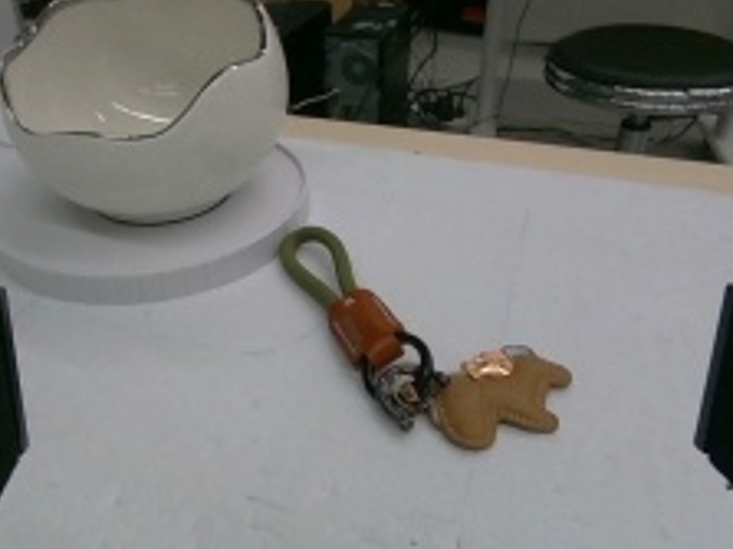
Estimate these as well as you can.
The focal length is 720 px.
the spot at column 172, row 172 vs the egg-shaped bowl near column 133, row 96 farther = The egg-shaped bowl near column 133, row 96.
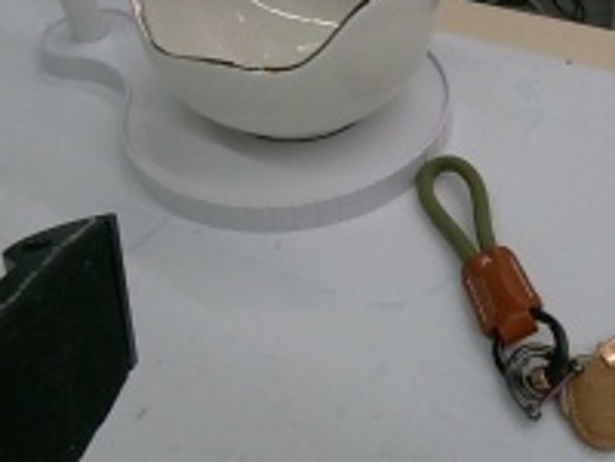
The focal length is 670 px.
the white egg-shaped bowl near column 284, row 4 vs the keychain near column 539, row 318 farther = The white egg-shaped bowl.
